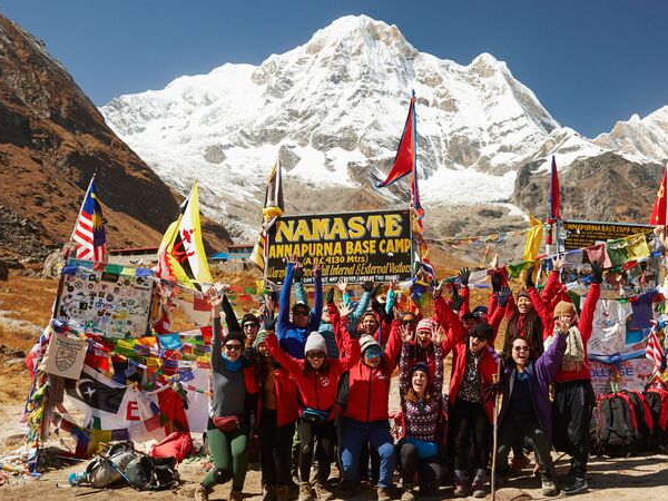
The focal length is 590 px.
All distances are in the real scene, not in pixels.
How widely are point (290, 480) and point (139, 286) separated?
13.3 feet

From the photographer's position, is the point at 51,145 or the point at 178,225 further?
the point at 51,145

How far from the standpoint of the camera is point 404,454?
5931mm

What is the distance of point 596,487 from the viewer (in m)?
5.86

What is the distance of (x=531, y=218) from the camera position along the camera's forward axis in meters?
14.1

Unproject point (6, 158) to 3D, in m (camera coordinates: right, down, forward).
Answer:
(-35.86, -10.06, 66.77)

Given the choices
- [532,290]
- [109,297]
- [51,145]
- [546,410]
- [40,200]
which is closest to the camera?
[546,410]

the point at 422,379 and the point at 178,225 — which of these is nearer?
the point at 422,379

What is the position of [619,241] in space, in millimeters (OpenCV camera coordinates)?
(4300, -142, 8751)

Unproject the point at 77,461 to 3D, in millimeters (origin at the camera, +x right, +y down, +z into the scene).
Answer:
(-3190, 2630, 7552)

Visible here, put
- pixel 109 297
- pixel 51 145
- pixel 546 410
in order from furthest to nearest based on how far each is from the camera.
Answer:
pixel 51 145
pixel 109 297
pixel 546 410

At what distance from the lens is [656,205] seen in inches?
443

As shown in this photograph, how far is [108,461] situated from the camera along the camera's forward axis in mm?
6623

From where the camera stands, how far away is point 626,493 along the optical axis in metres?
5.59

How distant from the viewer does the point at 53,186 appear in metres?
67.7

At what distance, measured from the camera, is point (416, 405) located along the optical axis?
6.14 metres

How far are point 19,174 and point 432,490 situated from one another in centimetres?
6984

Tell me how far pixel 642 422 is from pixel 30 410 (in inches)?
303

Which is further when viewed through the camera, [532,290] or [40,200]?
[40,200]

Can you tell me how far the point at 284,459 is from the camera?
5.90 metres

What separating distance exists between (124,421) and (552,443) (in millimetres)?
5296

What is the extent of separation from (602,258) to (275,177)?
20.1ft

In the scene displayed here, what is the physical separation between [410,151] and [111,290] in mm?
6091
